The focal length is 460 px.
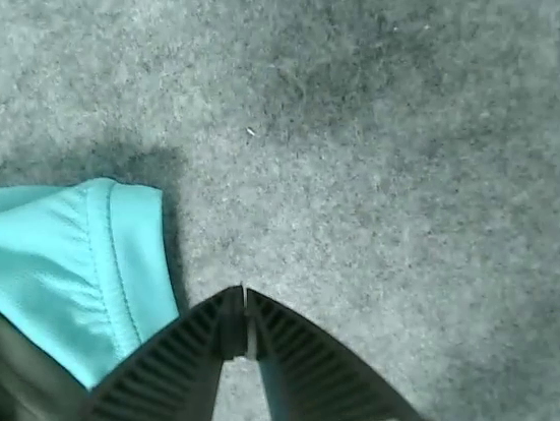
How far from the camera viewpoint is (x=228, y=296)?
0.124 m

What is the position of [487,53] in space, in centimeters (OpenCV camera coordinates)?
(7.5, -5.7, 17.0)

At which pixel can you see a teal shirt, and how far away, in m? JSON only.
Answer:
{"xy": [60, 265], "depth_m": 0.162}

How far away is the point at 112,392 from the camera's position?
86 millimetres

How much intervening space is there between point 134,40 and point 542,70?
152 millimetres

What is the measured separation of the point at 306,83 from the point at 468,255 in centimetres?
9.5

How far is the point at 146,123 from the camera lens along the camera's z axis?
0.185m

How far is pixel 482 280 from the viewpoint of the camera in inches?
7.50

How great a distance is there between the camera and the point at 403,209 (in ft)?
0.610

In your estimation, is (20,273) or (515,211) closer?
(20,273)

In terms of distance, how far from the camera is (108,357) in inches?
6.75

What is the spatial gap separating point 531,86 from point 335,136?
0.073 m

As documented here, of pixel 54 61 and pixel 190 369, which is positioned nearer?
pixel 190 369

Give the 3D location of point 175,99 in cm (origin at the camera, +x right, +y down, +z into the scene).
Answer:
(-4.1, -4.4, 18.2)

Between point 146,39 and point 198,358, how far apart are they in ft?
0.426

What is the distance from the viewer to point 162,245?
0.172 m

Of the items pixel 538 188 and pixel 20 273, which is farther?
pixel 538 188

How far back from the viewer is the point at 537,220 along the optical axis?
183 millimetres
